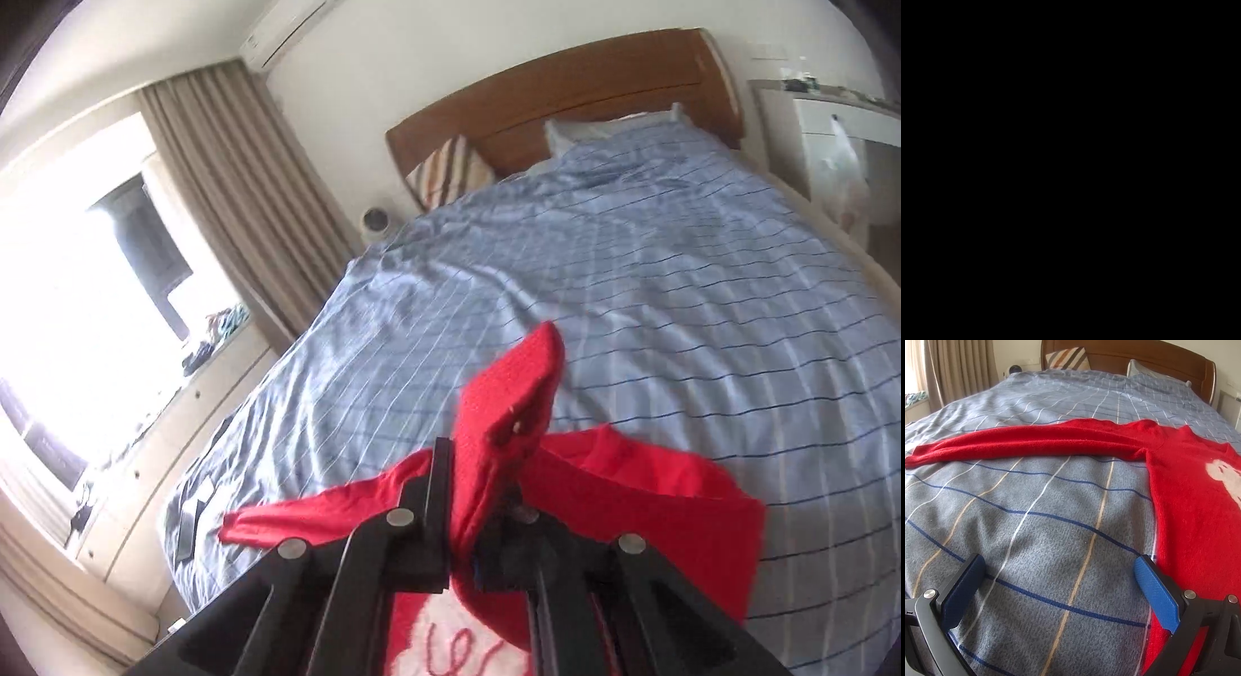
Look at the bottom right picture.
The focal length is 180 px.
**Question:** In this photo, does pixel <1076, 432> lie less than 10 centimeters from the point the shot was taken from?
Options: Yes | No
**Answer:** No

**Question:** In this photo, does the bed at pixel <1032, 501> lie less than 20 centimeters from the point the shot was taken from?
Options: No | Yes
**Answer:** Yes

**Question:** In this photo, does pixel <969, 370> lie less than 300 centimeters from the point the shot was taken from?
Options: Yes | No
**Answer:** Yes

